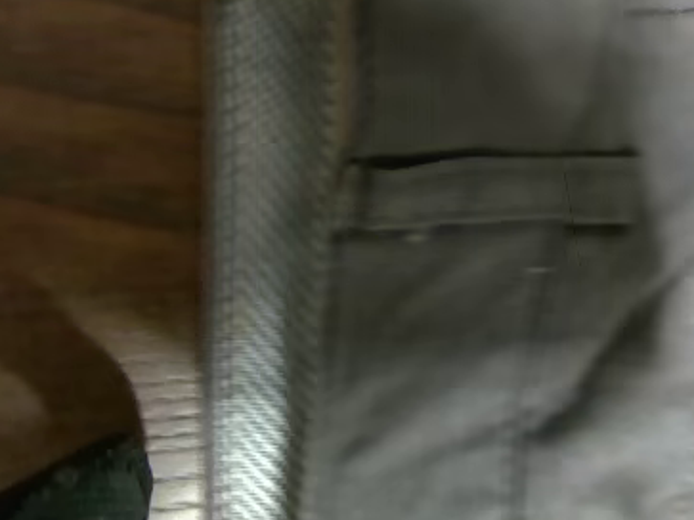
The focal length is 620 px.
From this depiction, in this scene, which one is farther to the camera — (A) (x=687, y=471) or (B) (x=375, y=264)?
(A) (x=687, y=471)

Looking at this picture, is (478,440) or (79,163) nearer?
(79,163)

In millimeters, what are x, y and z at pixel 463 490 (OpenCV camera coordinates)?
(25, 50, 132)

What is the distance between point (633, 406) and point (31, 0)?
14.1 cm

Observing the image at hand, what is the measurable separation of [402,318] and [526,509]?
56 mm

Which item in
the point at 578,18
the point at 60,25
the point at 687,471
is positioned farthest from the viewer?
the point at 687,471

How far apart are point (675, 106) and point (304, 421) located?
0.346ft

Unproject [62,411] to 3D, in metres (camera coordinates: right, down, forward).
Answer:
(-0.046, 0.025, 0.110)

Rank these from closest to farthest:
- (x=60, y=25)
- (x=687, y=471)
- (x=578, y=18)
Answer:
(x=60, y=25) → (x=578, y=18) → (x=687, y=471)

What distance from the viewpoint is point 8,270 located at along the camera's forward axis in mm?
104

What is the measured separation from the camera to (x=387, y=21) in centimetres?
11.2

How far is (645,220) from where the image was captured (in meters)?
0.132

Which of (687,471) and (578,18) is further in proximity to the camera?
(687,471)

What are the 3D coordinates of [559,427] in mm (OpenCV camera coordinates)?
(48, 38, 135)

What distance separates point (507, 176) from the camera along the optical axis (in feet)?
0.403

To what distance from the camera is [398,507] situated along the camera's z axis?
129 mm

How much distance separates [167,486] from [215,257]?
0.042 meters

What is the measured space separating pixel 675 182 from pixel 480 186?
50 millimetres

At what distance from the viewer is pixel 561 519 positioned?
13.9 centimetres

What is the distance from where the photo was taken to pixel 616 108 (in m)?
0.127

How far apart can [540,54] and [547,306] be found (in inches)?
2.09

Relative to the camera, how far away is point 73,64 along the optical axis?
0.334ft

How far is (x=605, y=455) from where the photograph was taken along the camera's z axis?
0.456 feet
